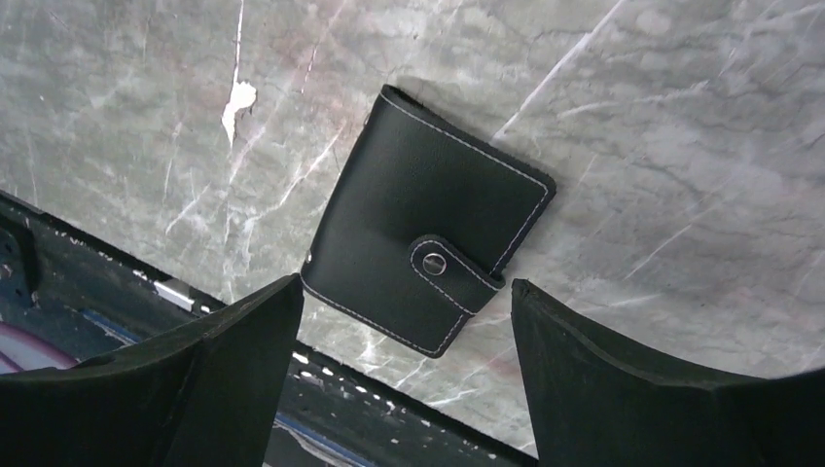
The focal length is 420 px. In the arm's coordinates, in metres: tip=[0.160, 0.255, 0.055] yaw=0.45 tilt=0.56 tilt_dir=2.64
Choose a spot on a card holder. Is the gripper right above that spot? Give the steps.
Card holder: at (437, 204)
Spot straight below the gripper: (430, 249)
Gap right in the picture ≈ 0.002 m
Gap up in the picture ≈ 0.019 m
Picture right, in the arm's axes = (cos(yaw), sin(yaw)) = (cos(0.45), sin(0.45)) = (0.900, 0.435)
Picture up, in the arm's axes = (-sin(yaw), cos(yaw)) = (-0.435, 0.900)
Move = gap right × picture right + gap up × picture up = 0.002 × (0.900, 0.435) + 0.019 × (-0.435, 0.900) = (-0.006, 0.018) m
New position = tip + move = (0.160, 0.255) + (-0.006, 0.018) = (0.154, 0.273) m
Distance to move = √((-0.006)² + 0.018²) = 0.019 m
Lined up (within 0.02 m)? 0.019 < 0.02, so yes
